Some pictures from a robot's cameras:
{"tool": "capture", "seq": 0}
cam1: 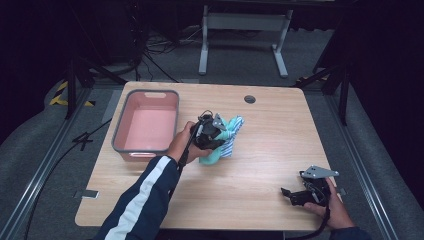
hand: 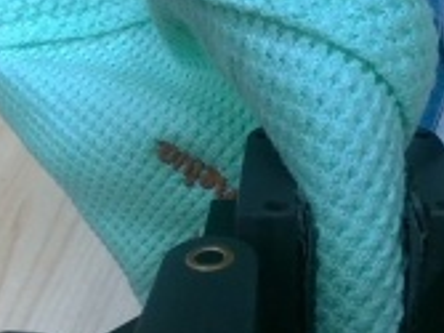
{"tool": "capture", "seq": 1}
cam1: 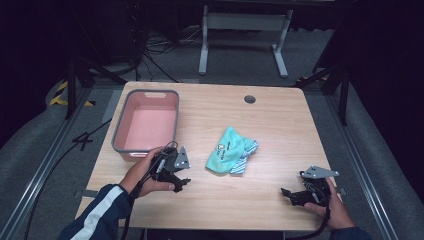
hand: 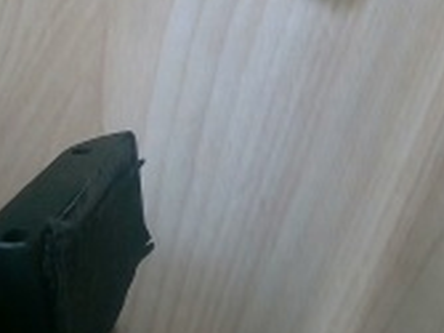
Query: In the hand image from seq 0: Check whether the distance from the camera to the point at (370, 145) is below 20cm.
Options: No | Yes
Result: Yes
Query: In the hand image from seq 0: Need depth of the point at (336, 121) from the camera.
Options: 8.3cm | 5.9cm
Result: 8.3cm
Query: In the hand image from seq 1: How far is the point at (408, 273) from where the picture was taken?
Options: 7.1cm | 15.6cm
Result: 15.6cm
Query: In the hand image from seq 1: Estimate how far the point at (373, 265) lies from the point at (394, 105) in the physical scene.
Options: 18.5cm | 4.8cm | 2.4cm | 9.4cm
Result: 4.8cm
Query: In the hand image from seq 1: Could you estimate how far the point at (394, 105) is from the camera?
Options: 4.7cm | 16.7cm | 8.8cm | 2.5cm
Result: 16.7cm
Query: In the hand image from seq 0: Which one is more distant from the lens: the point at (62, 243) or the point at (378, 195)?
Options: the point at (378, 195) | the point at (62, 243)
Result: the point at (62, 243)
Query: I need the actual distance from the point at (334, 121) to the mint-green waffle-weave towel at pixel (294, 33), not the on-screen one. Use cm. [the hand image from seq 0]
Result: 1.4cm
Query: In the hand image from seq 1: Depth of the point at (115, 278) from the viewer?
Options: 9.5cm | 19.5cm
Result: 9.5cm
